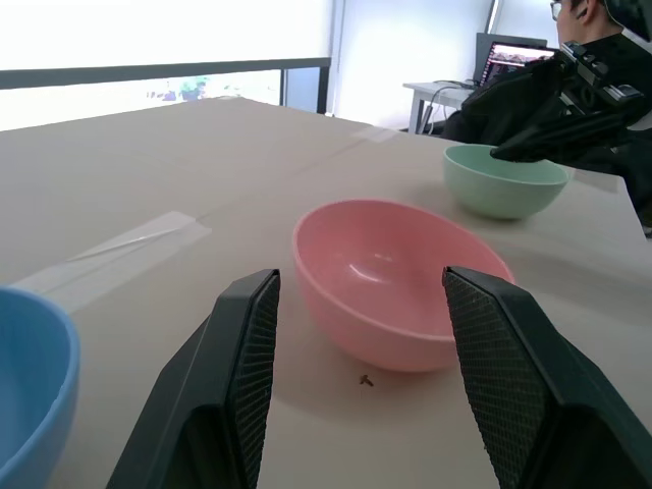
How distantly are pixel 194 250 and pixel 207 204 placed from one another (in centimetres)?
9.2

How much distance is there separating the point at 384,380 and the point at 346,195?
0.27 metres

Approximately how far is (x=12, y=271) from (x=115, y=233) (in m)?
0.08

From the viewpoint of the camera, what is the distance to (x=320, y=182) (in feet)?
1.61

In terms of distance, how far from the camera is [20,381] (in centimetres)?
18.2

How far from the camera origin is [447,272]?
0.10 m

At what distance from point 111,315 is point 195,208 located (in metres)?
0.17

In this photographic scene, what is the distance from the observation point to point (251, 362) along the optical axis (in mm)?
69

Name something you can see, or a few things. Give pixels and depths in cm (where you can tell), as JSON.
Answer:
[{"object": "person", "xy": [598, 43]}, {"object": "pink bowl", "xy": [392, 280], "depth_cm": 30.1}, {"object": "green bowl", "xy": [505, 182]}]

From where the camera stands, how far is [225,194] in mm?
443

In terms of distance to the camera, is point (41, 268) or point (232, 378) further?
point (41, 268)

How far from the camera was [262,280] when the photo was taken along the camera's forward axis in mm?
89

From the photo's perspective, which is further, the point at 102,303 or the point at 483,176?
the point at 483,176

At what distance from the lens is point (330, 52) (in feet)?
4.65

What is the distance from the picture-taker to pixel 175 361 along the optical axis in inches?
2.63

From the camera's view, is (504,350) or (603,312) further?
(603,312)

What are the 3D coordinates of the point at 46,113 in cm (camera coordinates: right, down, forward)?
(-58.8, -27.9, 82.9)

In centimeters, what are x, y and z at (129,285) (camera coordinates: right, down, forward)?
(-14.4, 2.9, 29.2)
